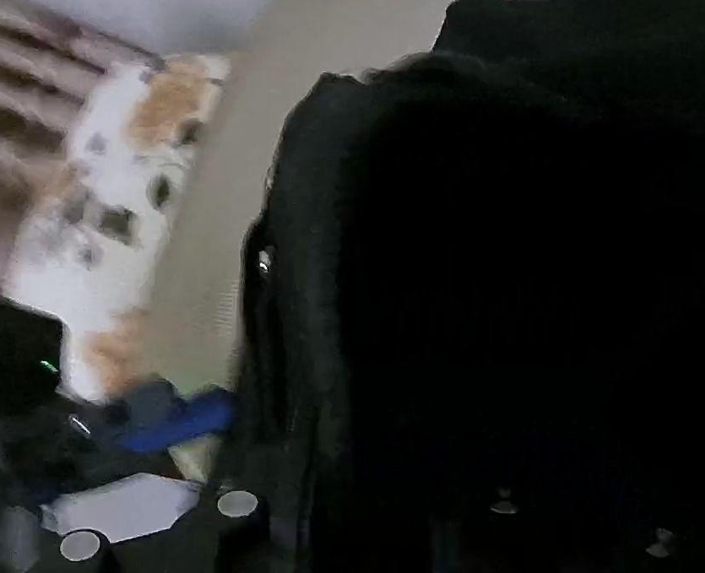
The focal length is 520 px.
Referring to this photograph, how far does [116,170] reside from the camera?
2.502 feet

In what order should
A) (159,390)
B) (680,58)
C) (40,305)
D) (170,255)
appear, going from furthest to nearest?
1. (40,305)
2. (170,255)
3. (159,390)
4. (680,58)

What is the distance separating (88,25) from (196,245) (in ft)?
2.88

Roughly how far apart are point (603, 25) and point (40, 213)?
93.3cm

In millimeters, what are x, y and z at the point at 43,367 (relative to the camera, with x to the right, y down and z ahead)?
(-167, 45, 243)

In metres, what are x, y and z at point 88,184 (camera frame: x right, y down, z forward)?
(-0.444, -0.168, 0.782)

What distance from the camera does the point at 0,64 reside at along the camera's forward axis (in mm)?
884

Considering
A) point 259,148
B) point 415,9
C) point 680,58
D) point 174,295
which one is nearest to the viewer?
point 680,58

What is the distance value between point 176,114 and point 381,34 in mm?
535

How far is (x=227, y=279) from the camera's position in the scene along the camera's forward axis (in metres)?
0.42

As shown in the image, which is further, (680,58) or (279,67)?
(279,67)

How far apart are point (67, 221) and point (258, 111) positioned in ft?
1.54

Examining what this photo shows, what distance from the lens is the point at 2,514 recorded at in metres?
0.18

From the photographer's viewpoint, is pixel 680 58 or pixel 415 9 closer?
pixel 680 58

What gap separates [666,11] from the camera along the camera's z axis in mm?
113

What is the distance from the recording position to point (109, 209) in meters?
0.75

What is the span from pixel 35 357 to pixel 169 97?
25.49 inches

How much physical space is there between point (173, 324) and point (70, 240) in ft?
1.21

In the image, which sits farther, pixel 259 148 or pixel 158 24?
pixel 158 24

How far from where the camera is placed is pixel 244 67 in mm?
674

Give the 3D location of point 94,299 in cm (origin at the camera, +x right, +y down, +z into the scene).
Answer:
(-39.5, 2.2, 72.7)

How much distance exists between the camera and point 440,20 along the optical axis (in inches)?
9.96

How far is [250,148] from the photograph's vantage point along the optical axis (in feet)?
1.61
